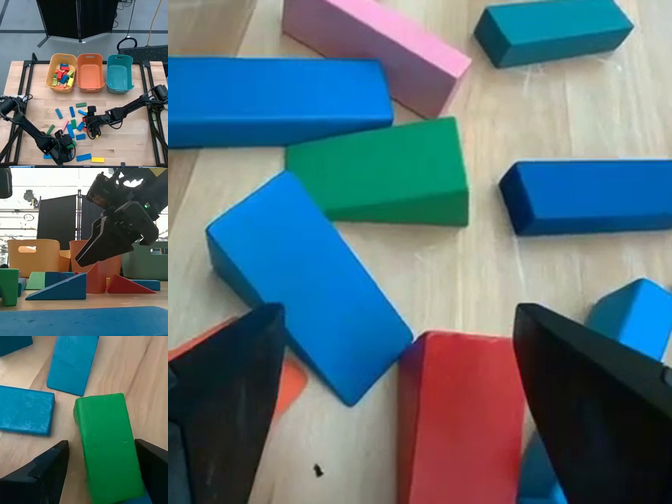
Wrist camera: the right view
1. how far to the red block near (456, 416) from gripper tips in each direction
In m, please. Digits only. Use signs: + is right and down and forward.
0.015, 0.031, 0.005
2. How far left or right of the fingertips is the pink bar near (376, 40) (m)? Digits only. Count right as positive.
-0.003
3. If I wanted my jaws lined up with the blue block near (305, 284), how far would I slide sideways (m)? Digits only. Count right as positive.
-0.024
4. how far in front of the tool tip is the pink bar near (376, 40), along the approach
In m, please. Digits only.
0.097
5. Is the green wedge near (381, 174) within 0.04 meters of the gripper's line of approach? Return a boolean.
true
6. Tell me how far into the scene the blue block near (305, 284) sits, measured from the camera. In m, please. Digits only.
0.137
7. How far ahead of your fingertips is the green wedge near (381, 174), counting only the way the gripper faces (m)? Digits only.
0.062
